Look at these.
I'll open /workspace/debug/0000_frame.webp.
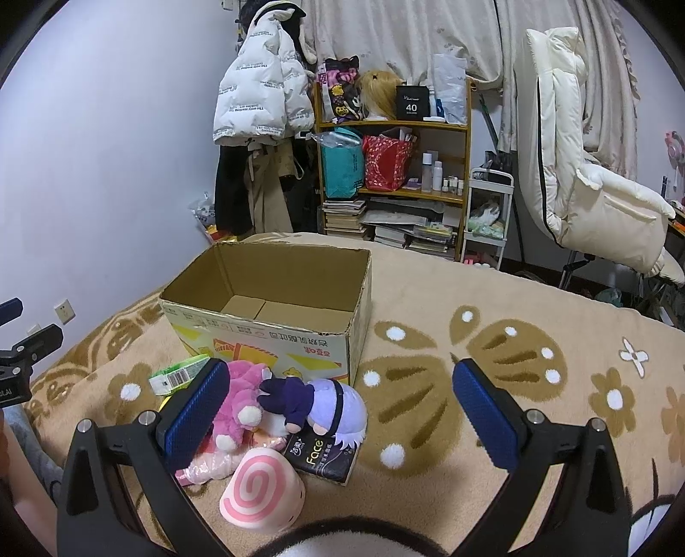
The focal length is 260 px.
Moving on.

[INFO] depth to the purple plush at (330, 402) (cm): 22.3
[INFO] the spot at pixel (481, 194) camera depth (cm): 107.1
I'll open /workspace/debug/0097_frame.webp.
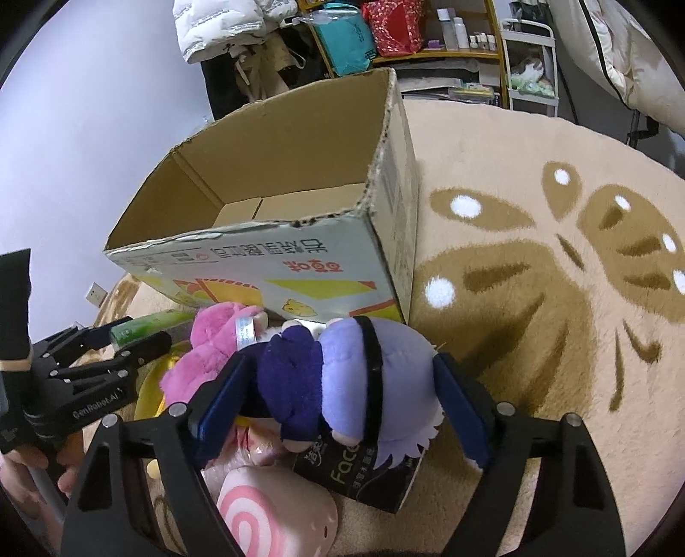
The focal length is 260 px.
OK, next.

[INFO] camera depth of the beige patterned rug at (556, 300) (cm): 13.5
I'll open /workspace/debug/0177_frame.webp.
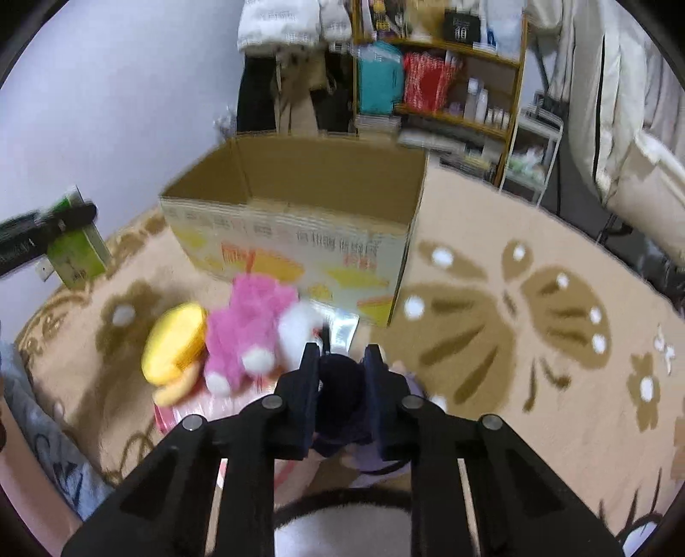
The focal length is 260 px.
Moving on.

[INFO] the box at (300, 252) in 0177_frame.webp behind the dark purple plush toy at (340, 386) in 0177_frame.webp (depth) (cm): 9.1
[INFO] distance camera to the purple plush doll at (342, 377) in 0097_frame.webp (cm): 9.8
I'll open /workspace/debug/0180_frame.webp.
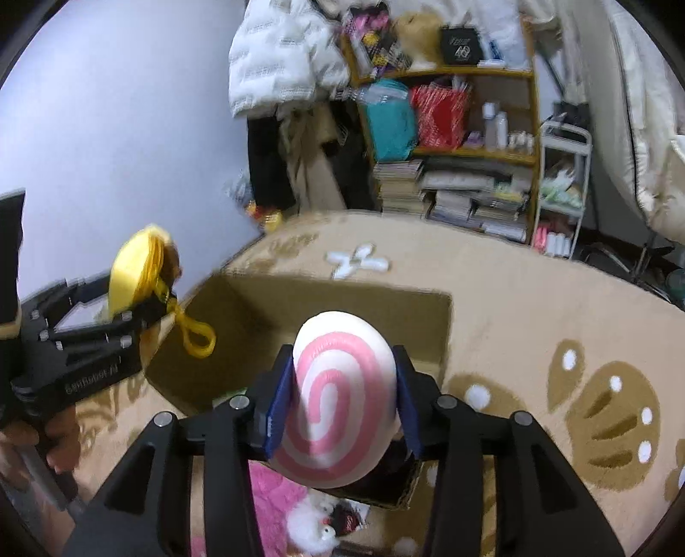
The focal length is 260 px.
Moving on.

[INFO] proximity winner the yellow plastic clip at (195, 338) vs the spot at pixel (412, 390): spot at pixel (412, 390)
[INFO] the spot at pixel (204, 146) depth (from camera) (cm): 99.0
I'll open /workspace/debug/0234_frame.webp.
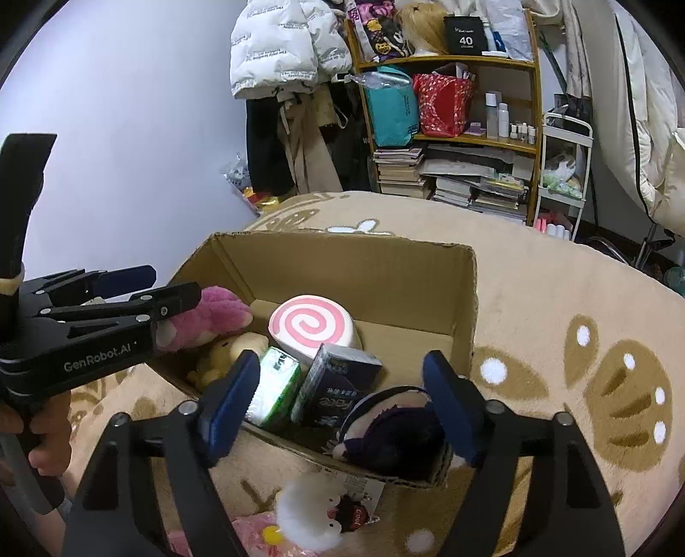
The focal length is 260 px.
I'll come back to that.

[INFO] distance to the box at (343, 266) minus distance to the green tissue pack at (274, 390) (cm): 5.7
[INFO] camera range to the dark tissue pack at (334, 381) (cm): 16.3
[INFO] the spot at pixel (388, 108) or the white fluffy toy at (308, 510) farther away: spot at pixel (388, 108)
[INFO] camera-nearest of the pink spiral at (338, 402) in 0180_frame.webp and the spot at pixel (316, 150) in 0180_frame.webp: pink spiral at (338, 402) in 0180_frame.webp
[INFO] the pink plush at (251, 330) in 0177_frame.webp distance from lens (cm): 16.6
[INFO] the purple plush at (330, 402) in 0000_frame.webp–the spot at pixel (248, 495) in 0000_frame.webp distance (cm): 11.3
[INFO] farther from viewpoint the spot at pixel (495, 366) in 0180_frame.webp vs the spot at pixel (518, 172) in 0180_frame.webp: spot at pixel (518, 172) in 0180_frame.webp
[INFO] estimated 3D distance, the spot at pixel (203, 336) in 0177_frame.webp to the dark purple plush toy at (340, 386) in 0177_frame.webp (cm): 13.7
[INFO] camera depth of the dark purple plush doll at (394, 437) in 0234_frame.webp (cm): 10.1
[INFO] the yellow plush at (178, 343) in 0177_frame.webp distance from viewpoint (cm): 17.7
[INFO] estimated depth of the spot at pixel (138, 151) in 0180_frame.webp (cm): 77.0
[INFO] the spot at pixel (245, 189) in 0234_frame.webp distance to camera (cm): 110.4
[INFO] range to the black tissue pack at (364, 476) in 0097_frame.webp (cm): 11.0
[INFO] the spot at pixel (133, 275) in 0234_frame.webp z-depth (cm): 15.7
